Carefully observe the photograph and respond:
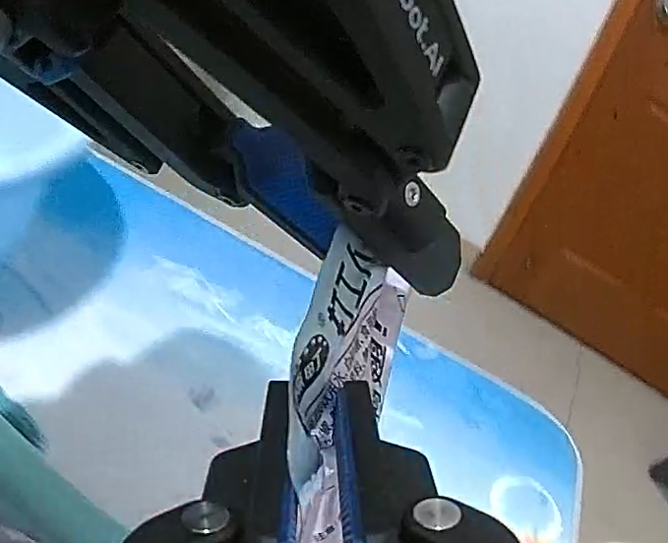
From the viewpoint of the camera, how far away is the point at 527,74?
4.741 feet

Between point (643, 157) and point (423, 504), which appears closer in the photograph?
point (423, 504)

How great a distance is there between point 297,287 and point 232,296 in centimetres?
5.3

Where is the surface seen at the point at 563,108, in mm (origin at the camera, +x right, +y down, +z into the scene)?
(594, -412, 1434)

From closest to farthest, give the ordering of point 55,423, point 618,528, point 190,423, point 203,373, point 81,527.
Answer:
point 81,527 < point 55,423 < point 190,423 < point 203,373 < point 618,528

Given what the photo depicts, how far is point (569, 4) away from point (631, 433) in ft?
3.637

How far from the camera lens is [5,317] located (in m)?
0.297

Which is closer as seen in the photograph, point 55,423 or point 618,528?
point 55,423

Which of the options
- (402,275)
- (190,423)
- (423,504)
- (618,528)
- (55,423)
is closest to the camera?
(423,504)

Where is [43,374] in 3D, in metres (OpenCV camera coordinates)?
(-0.148, 0.054, 0.280)

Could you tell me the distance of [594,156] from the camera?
1.443 metres

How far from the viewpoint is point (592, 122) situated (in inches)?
55.47

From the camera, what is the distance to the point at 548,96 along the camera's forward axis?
144.6 cm

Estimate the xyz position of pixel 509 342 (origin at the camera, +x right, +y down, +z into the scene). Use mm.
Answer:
(461, 190, 1537)

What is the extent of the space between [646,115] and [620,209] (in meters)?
0.261

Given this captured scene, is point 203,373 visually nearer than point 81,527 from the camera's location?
No

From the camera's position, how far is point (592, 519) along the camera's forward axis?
3.688 ft

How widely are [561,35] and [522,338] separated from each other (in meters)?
0.806

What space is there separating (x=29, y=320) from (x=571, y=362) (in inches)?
60.29

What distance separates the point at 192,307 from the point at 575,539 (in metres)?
0.280

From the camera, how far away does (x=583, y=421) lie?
54.35 inches

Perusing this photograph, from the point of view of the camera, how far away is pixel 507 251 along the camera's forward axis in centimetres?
165.8

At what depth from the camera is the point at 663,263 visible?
1.470m
